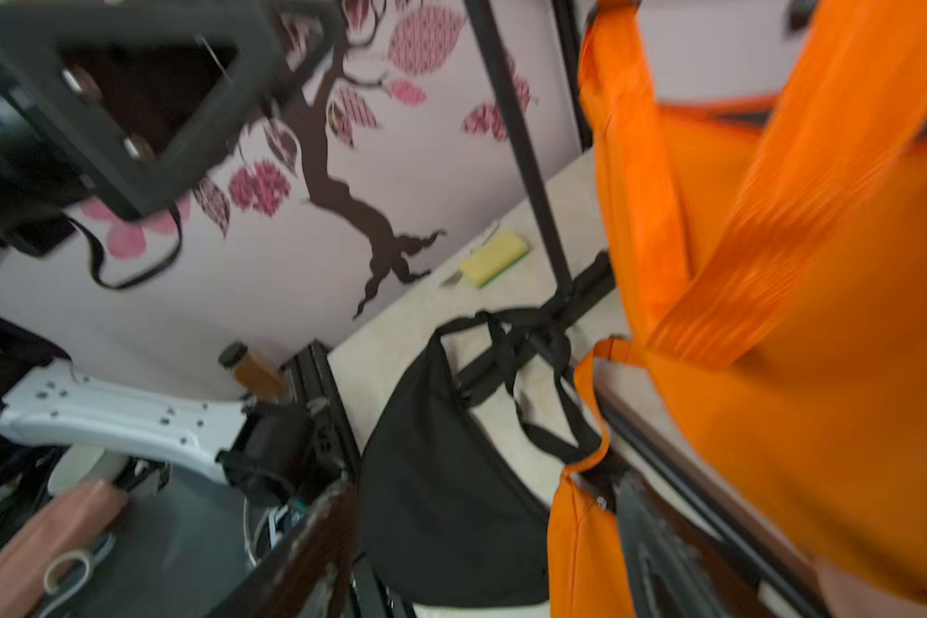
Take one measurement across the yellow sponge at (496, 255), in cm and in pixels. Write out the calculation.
Real size ~ 11.9 cm
Opposite edges: (466, 278), (520, 237)
Size in pixels = sqrt((520 - 466)**2 + (278 - 237)**2) = 68 px
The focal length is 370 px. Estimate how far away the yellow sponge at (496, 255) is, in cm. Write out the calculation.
Depth = focal length * real size / size in pixels = 370 * 11.9 / 68 = 64.8 cm
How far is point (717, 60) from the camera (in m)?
0.582
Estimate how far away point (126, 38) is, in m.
0.126
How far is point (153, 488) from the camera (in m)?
0.604
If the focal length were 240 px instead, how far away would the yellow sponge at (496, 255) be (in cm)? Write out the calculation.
Depth = focal length * real size / size in pixels = 240 * 11.9 / 68 = 42.0 cm
